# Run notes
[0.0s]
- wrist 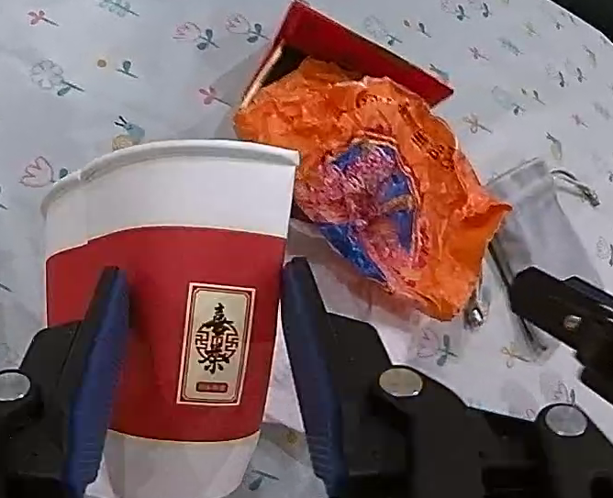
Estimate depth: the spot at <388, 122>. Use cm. 24.9 cm
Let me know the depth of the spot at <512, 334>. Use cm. 29.1 cm
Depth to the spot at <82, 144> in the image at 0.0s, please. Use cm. 23.2 cm
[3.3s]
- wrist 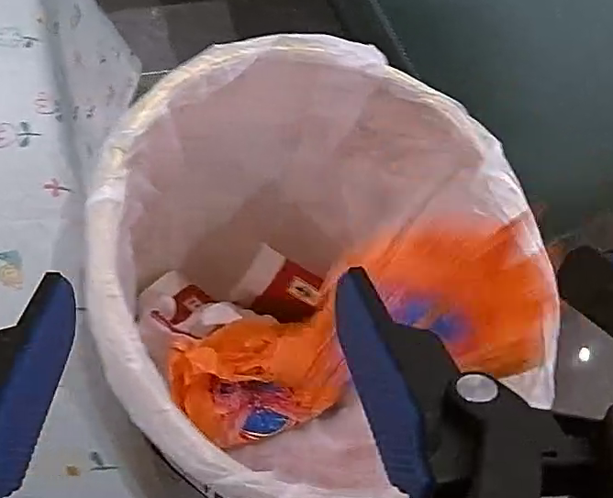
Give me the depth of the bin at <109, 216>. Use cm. 22.8 cm
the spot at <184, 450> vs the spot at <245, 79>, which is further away the spot at <245, 79>
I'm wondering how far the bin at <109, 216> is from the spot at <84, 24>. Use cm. 27.1 cm
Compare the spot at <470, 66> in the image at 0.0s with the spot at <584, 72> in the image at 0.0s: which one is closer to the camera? the spot at <470, 66> in the image at 0.0s
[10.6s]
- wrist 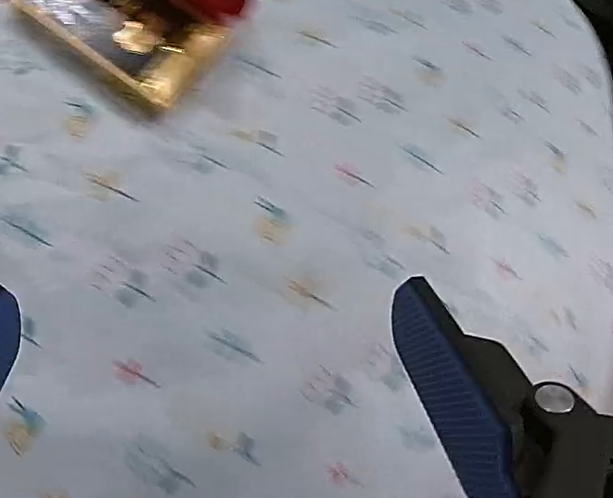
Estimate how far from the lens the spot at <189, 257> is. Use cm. 23.4 cm
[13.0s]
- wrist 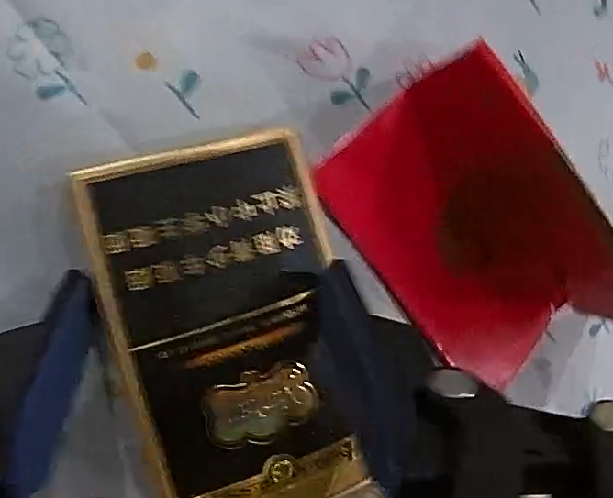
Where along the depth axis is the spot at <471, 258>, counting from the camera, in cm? 16.2 cm
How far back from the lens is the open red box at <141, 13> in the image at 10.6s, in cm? 24.2 cm
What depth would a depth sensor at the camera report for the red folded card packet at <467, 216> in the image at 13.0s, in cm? 16.2 cm
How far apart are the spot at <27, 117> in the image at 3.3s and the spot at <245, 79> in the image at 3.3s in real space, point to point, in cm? 12.1 cm
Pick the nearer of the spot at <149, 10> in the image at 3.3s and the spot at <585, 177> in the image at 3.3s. the spot at <585, 177> in the image at 3.3s
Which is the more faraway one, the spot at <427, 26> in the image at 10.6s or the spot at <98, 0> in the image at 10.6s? the spot at <427, 26> in the image at 10.6s
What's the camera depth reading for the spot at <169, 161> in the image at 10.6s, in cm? 24.2 cm
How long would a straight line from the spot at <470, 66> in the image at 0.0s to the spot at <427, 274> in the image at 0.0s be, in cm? 16.8 cm
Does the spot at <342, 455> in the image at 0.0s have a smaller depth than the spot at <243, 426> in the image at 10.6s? yes
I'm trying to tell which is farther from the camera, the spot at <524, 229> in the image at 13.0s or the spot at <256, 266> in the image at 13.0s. the spot at <524, 229> in the image at 13.0s
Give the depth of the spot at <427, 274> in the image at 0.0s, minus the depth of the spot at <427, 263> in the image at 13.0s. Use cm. 9.8 cm
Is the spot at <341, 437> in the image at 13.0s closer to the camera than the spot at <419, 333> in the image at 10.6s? no
